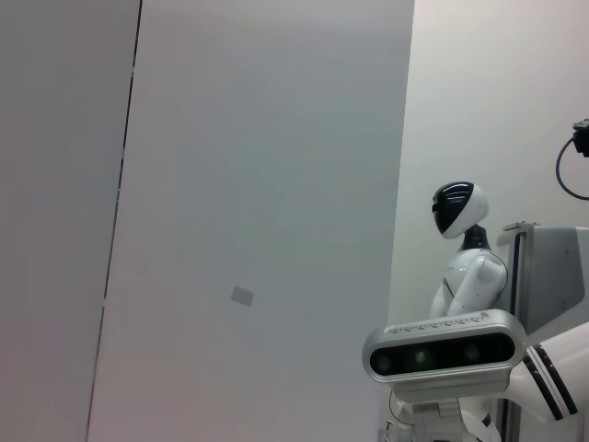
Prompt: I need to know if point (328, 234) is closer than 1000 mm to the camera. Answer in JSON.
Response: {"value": true}

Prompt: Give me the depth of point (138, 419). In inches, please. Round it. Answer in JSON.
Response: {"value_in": 31}

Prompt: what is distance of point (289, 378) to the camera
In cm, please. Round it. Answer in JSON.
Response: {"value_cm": 77}

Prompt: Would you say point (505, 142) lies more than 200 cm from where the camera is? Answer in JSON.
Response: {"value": true}

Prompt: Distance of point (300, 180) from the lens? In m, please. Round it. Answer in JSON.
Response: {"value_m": 0.79}

